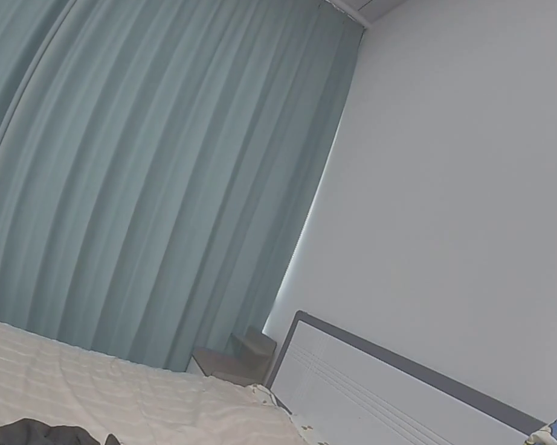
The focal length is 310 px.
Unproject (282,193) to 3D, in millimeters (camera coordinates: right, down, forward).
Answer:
(24, -167, 1858)

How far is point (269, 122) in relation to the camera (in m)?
1.827

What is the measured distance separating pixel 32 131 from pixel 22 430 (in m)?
1.384

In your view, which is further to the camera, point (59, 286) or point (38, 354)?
point (59, 286)

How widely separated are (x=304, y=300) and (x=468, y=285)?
862 mm

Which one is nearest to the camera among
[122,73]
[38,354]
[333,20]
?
[38,354]

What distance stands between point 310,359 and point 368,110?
4.554ft

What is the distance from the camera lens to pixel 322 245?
1.663 meters

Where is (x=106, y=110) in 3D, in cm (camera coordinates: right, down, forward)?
(-82.2, -60.0, 141.1)

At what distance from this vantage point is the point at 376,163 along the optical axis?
5.130ft

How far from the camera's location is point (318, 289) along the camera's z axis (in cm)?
152.8

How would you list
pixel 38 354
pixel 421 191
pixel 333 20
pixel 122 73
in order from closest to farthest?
pixel 38 354 < pixel 421 191 < pixel 122 73 < pixel 333 20

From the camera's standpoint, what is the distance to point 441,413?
0.728 m

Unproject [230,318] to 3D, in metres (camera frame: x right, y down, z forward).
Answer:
(-0.270, 0.549, 1.726)

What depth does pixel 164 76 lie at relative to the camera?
155.5 centimetres

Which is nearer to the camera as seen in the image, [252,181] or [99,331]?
[99,331]

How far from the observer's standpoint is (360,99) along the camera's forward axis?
1935mm

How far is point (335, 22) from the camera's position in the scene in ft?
6.900

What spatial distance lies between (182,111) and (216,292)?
997 millimetres

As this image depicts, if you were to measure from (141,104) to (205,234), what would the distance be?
0.758m

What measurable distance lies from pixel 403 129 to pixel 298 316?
40.68 inches

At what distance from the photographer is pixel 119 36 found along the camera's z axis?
144.8 centimetres

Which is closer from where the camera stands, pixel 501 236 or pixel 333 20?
pixel 501 236
